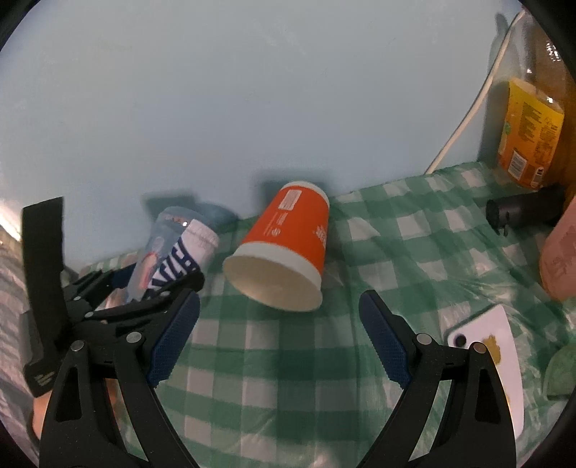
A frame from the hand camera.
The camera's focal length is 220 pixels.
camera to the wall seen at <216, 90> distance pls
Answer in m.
0.167

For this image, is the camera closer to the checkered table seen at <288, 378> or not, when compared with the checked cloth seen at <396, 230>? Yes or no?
Yes

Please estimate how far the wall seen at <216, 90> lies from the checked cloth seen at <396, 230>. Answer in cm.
22.6

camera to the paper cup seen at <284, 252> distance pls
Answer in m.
0.154

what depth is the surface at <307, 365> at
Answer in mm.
169

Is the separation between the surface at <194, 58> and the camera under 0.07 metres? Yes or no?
No

